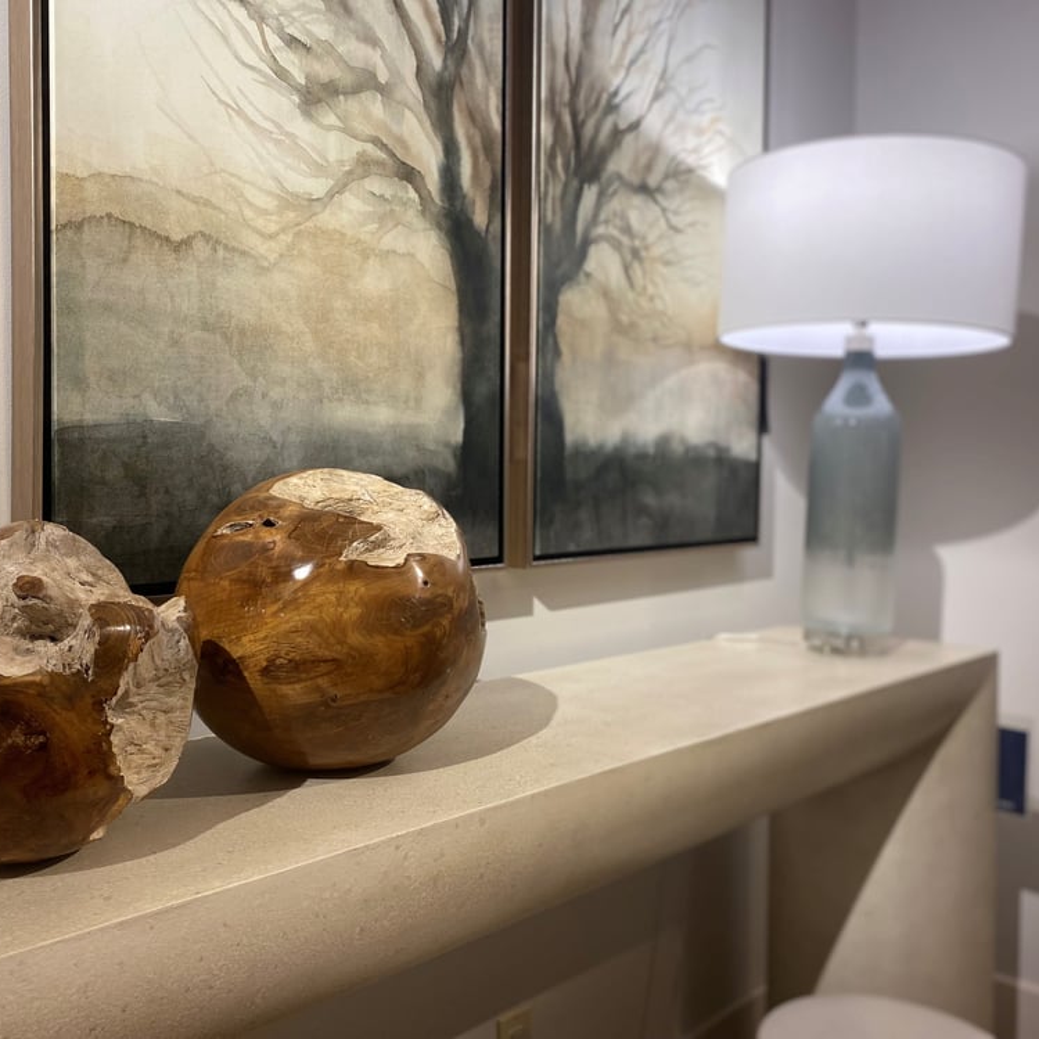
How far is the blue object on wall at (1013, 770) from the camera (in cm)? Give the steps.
Edge pixels: (1014, 726), (1013, 814)
Real size ≈ 15.8 cm
Size in pixels = √((1014 − 1013)² + (814 − 726)²) = 88 px
Focal length ≈ 980 px
Depth = focal length × real size / size in pixels = 980 × 15.8 / 88 = 176.0 cm
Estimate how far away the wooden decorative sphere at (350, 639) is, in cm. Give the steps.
Edge pixels: (187, 616), (485, 616)
Real size ≈ 22.0 cm
Size in pixels = 485 − 187 = 298 px
Depth = focal length × real size / size in pixels = 980 × 22.0 / 298 = 72.3 cm
